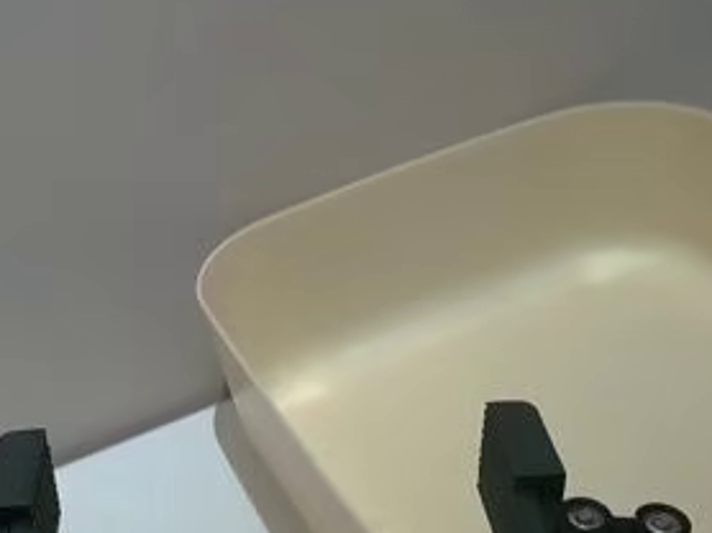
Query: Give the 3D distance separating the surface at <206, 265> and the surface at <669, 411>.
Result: 190 millimetres
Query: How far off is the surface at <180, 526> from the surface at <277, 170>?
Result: 150 millimetres
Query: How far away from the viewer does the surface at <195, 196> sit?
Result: 408 millimetres
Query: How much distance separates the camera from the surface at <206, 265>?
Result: 388 millimetres
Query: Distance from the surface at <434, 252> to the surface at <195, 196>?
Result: 118 millimetres
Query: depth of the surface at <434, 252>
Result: 467 millimetres
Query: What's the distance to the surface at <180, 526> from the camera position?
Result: 384 millimetres
